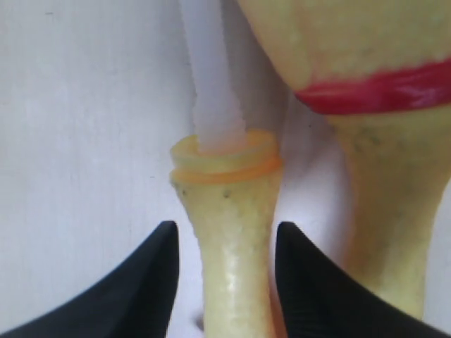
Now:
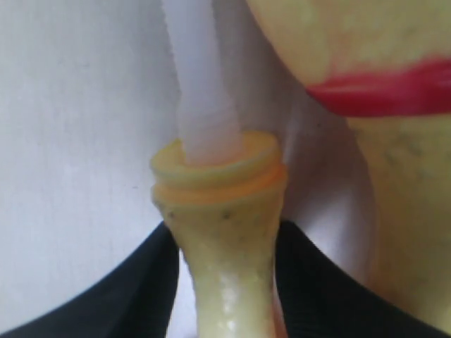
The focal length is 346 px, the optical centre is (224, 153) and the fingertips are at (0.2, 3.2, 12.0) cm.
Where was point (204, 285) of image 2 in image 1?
[209, 255]
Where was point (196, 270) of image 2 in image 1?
[203, 241]
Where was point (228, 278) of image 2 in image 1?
[228, 249]
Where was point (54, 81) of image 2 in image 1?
[85, 84]
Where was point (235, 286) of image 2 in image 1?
[234, 257]
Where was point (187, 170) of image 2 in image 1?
[199, 157]
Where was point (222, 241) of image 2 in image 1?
[225, 217]
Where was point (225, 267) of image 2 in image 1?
[226, 239]
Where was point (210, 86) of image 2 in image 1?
[220, 91]
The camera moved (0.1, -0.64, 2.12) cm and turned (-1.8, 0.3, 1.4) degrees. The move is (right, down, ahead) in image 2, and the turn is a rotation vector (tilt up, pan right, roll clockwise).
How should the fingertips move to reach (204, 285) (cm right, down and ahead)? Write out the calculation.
Match in image 1: (209, 255)
Lens distortion: small
With the camera's turn undone = (209, 255) rotated by (1.8, -0.3, -1.4) degrees = (210, 244)
Parallax in y = 244 - 285 = -41 px
Pixels from centre = 244 - 153 = 91 px
Depth = (focal length * move down - pixels from centre * move ahead) / parallax = (346 * (-0.64) - 91 * 2.12) / (-41) = (-221.44 - 192.92) / (-41) = -414.36 / (-41) = 10.1 cm
Right of the camera = (x - centre x) * depth / focal length = (204 - 224) * 10.1 / 346 = -0.6 cm
Down from the camera = (y - centre y) * depth / focal length = (285 - 153) * 10.1 / 346 = 3.9 cm
From the fingertips = (right, down, depth) - fingertips = (-0.6, 3.9, 10.1) - (0.2, 3.2, 12.0) = (-0.8, 0.7, -1.9) cm
If I closed now, would that point be between the fingertips? yes
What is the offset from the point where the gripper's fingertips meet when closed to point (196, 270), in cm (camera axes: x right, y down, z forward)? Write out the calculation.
Match in image 1: (203, 241)
Lens distortion: small
With the camera's turn undone = (203, 241) rotated by (1.8, -0.3, -1.4) degrees = (203, 230)
Parallax in y = 230 - 270 = -40 px
Pixels from centre = 230 - 153 = 77 px
Depth = (focal length * move down - pixels from centre * move ahead) / parallax = (346 * (-0.64) - 77 * 2.12) / (-40) = (-221.44 - 163.24) / (-40) = -384.68 / (-40) = 9.6 cm
Right of the camera = (x - centre x) * depth / focal length = (196 - 224) * 9.6 / 346 = -0.8 cm
Down from the camera = (y - centre y) * depth / focal length = (270 - 153) * 9.6 / 346 = 3.2 cm
From the fingertips = (right, down, depth) - fingertips = (-0.8, 3.2, 9.6) - (0.2, 3.2, 12.0) = (-1.0, 0.0, -2.4) cm
If I closed now, would that point be between the fingertips? yes
